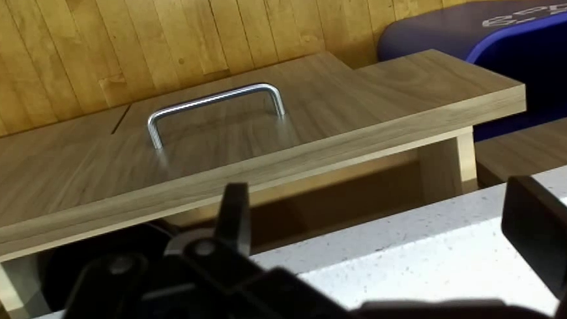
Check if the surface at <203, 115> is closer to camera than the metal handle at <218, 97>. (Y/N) N
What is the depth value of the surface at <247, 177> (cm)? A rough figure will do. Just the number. 32
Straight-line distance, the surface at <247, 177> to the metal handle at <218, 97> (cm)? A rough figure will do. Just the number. 8
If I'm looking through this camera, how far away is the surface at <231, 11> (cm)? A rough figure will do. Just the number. 105
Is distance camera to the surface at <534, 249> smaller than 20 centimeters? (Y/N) Y
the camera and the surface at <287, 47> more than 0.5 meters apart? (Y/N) Y
